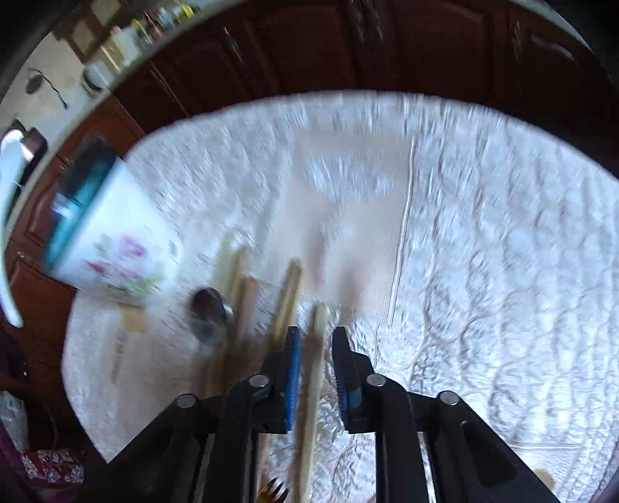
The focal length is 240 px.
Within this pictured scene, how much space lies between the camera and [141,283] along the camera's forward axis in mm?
165

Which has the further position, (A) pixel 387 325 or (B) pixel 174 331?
(B) pixel 174 331

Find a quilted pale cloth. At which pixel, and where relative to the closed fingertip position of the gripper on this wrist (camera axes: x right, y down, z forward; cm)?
[484, 231], offset (12.5, -6.8, 1.0)

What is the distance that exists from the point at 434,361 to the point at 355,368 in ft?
0.248

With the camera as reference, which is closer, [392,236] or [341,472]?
[341,472]

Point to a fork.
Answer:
[275, 491]

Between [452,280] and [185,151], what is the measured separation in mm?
310

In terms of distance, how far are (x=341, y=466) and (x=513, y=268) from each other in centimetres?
18.2

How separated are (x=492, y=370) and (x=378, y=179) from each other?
0.527 ft

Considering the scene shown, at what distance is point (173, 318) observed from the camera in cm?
19.4

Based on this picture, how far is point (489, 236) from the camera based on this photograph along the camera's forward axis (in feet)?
0.453

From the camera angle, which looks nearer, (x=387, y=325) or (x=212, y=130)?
(x=387, y=325)

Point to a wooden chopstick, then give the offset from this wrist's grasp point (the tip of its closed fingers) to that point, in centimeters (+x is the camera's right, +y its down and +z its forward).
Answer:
(312, 395), offset (-0.1, 4.0, 1.0)

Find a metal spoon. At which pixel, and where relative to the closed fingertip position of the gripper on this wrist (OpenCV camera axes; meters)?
(209, 310), offset (-0.073, -0.012, 0.027)

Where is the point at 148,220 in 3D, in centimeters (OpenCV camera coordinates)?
(-13.0, -4.3, 15.5)

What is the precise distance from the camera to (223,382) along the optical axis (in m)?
0.158

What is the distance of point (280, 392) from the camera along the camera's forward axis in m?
0.075

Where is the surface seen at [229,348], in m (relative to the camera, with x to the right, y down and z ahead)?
(-0.061, 0.055, 0.165)

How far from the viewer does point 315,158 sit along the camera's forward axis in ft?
0.603

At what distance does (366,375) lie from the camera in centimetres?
8.3

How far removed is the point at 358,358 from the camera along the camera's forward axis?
0.318 ft
